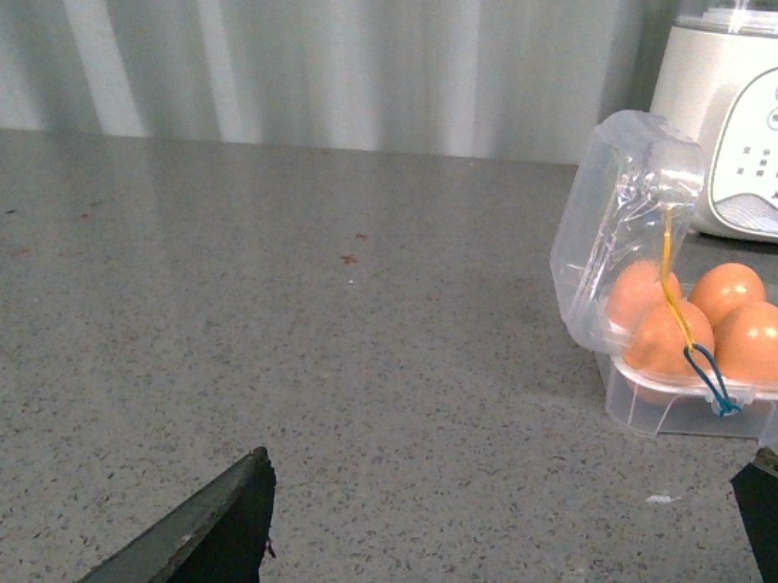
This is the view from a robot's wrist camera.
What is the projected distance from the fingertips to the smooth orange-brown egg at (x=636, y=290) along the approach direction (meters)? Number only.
0.151
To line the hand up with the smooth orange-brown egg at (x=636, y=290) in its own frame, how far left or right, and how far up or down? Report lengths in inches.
2.8 right / 1.3 down
